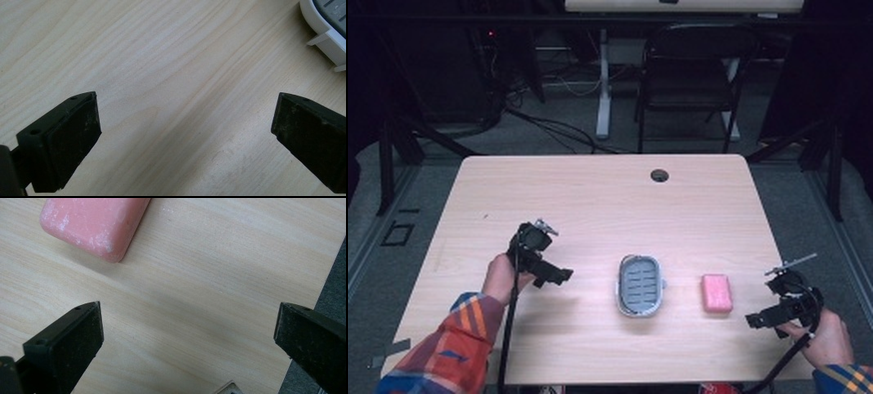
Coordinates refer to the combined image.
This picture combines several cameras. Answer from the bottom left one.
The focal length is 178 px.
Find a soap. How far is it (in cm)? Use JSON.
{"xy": [94, 222], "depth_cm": 10.7}
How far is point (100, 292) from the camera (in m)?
0.136
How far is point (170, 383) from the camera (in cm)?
13.3
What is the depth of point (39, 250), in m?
0.139
